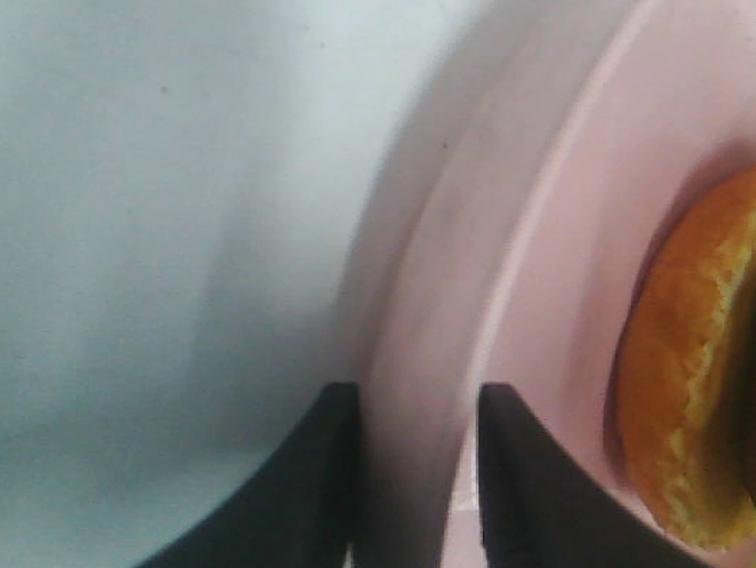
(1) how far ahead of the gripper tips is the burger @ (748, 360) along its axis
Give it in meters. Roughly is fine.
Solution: 0.04 meters
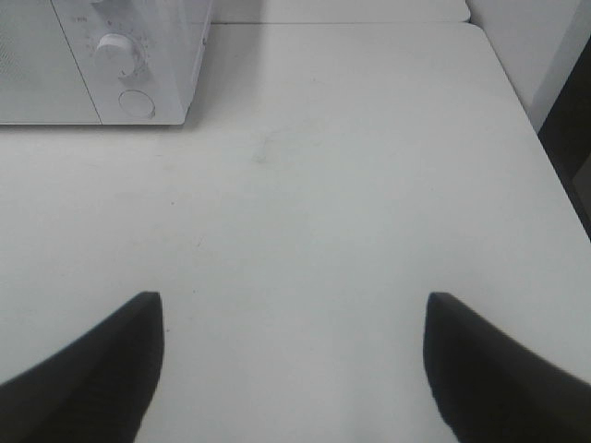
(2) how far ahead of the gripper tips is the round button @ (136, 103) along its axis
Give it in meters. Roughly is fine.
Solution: 0.40 meters
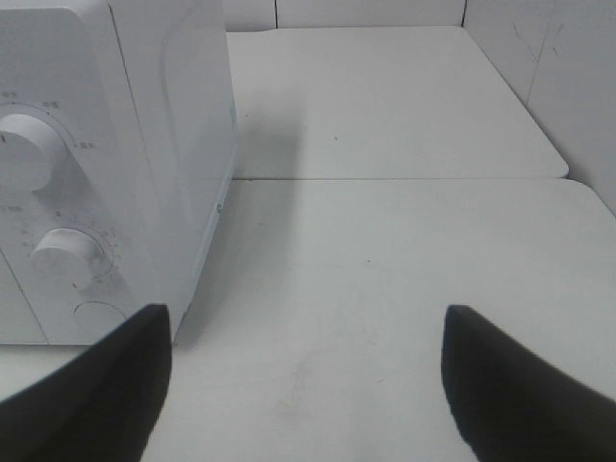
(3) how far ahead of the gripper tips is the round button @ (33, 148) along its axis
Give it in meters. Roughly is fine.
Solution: 0.14 meters
